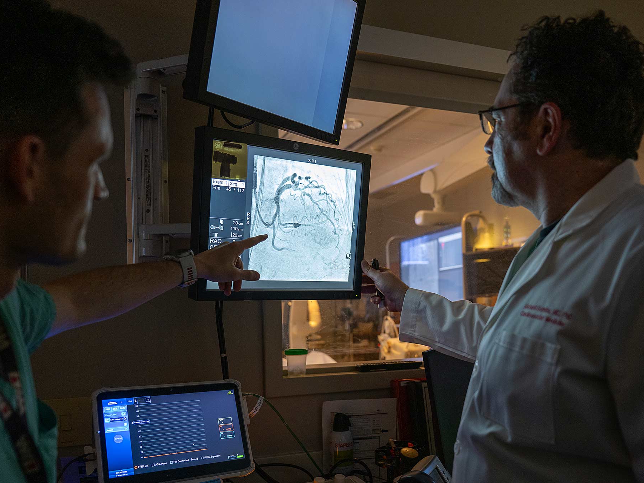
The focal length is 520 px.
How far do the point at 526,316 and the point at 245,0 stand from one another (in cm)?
96

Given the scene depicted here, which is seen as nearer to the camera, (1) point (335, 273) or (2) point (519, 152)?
(2) point (519, 152)

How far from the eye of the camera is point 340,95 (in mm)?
1539

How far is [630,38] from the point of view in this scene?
1.14 m

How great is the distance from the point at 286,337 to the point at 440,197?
101cm

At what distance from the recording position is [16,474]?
24.8 inches

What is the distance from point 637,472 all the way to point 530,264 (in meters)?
0.45

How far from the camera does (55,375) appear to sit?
1.56 metres

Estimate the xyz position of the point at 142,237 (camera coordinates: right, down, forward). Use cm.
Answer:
(-51, -1, 149)

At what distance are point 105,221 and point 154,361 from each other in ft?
1.52

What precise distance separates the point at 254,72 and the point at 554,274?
34.1 inches

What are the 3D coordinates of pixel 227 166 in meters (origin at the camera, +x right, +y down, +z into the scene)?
(-0.24, -0.19, 1.36)

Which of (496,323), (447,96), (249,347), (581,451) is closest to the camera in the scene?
(581,451)

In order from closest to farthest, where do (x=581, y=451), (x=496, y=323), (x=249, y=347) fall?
(x=581, y=451) → (x=496, y=323) → (x=249, y=347)

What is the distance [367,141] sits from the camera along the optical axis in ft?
10.7

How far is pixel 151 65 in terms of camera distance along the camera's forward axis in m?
1.46

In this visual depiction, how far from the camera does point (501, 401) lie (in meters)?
1.02

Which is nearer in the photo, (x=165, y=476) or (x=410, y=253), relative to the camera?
(x=165, y=476)

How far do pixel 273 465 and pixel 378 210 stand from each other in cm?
103

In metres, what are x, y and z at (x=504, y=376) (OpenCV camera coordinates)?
(0.36, 0.27, 1.03)

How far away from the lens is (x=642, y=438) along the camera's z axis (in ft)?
2.74

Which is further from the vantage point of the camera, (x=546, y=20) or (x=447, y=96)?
(x=447, y=96)

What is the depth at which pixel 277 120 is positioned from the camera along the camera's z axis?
4.66 feet
